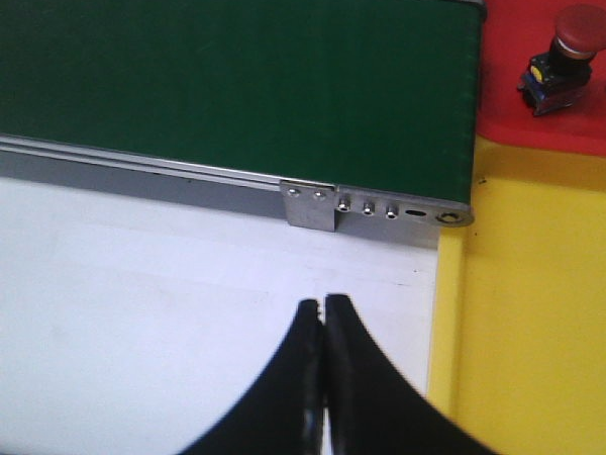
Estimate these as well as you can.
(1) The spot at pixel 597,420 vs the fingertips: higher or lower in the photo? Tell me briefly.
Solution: The spot at pixel 597,420 is lower in the photo.
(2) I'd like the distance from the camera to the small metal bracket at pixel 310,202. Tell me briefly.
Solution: Looks like 12.0 in.
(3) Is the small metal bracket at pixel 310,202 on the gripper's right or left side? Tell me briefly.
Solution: Left, that's it.
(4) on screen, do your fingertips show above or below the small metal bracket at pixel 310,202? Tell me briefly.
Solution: In the picture, the fingertips are below the small metal bracket at pixel 310,202.
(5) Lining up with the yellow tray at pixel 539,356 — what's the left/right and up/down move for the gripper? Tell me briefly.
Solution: Slide 5.1 in to the right and 5.0 in down.
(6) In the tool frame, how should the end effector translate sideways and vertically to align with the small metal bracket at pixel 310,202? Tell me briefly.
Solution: You'd move 0.4 in to the left and 1.5 in down.
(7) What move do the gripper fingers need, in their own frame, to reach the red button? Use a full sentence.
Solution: It's 6.3 in to the right, 2.4 in up and 9.2 in forward.
